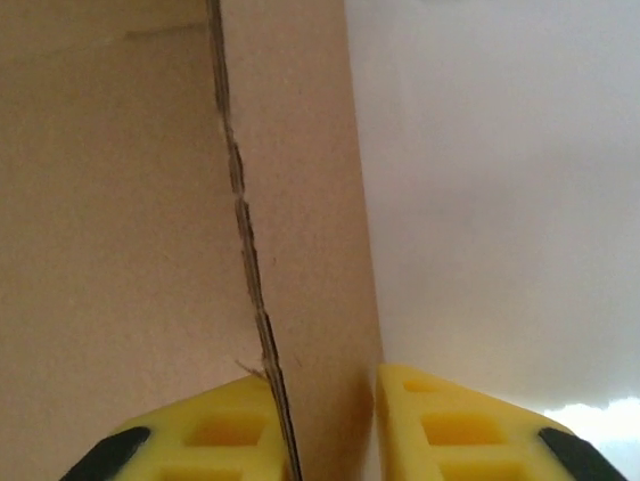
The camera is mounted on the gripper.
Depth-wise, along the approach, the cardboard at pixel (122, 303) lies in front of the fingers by 27mm.
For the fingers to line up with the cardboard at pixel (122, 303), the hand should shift 60mm left.
